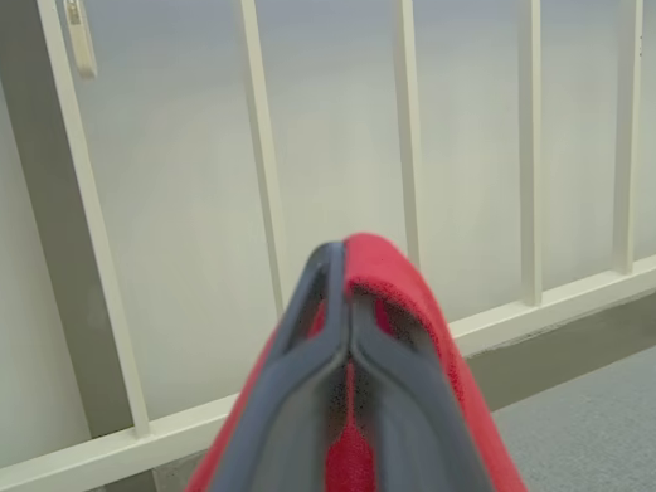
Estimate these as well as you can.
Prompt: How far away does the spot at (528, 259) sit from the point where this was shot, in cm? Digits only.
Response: 90.2

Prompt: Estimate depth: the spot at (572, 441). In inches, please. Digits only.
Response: 17.3

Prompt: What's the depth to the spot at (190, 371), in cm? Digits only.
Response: 85.3

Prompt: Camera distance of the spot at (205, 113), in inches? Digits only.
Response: 30.0

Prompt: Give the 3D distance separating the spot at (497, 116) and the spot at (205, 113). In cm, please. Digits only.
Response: 42.8

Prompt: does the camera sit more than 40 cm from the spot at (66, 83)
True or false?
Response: True.

